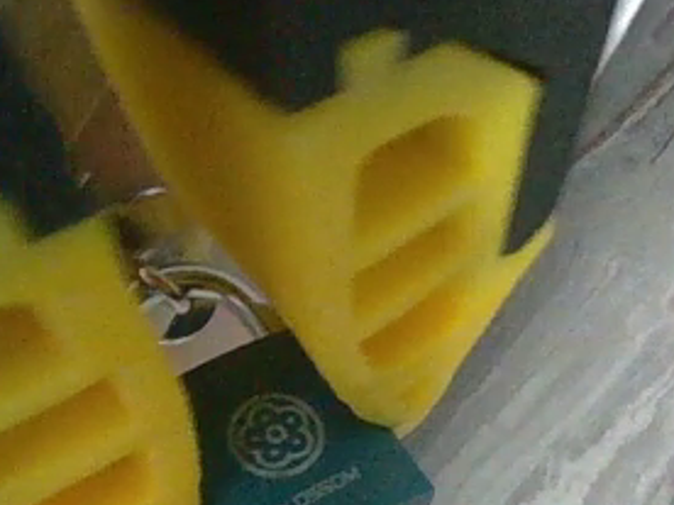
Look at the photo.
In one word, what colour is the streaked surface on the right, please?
Grey

how far away is the spot at pixel x=470, y=52 from the camera in this shot
[mm] No need to be exact.
~76 mm

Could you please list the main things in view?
Two yellow gripper fingers, a dark teal box, and some shiny curved metal pieces are in view.

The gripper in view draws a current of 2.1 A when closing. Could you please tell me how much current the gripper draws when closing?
2.1 A

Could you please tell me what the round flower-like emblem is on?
On the dark teal box

How far does the camera sit from the spot at pixel x=667, y=103? [mm] No need to be exact.
~179 mm

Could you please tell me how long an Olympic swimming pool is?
50 metres

Give me the range from the camera to the spot at pixel x=330, y=484. [mm] No need to be exact.
~109 mm

